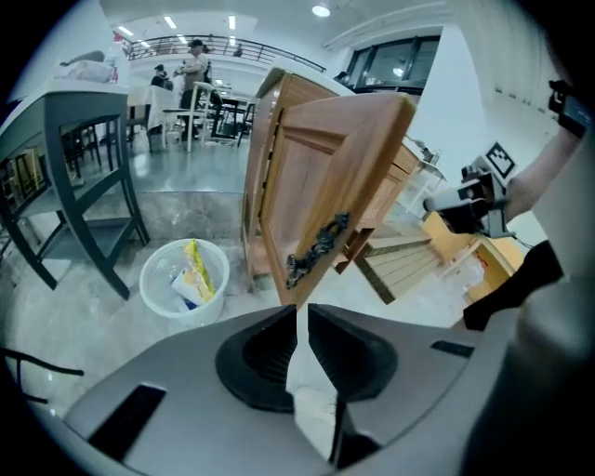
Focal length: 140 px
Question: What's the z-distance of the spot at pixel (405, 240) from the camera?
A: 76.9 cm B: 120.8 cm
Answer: B: 120.8 cm

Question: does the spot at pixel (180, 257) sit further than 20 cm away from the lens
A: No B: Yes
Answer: B: Yes

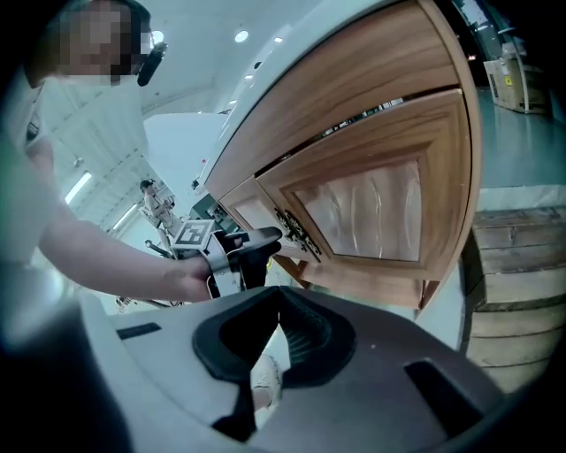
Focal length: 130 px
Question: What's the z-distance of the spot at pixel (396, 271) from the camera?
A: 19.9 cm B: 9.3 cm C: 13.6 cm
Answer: A: 19.9 cm

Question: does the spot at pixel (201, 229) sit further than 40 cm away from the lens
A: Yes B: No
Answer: B: No

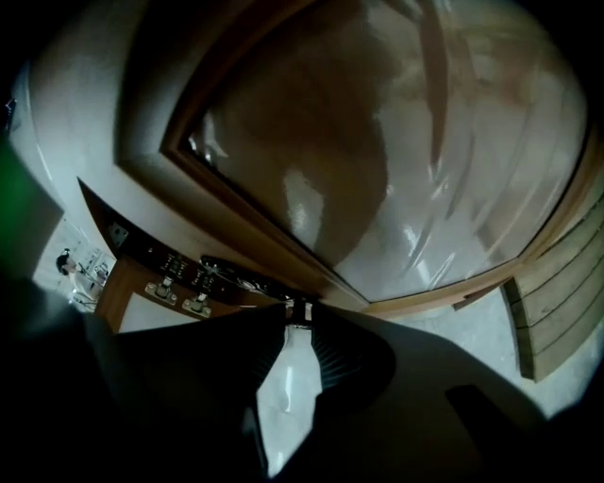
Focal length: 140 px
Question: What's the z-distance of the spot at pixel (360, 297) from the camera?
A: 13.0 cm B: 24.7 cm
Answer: A: 13.0 cm

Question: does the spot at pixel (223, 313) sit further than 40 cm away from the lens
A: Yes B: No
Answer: B: No

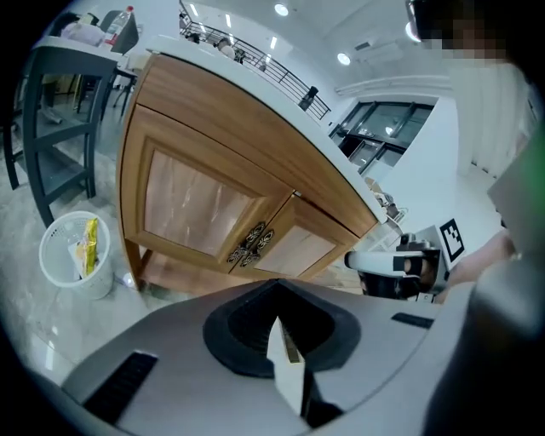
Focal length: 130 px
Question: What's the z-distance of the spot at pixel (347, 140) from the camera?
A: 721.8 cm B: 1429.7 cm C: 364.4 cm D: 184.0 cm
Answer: C: 364.4 cm

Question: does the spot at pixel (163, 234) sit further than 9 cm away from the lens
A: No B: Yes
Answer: B: Yes

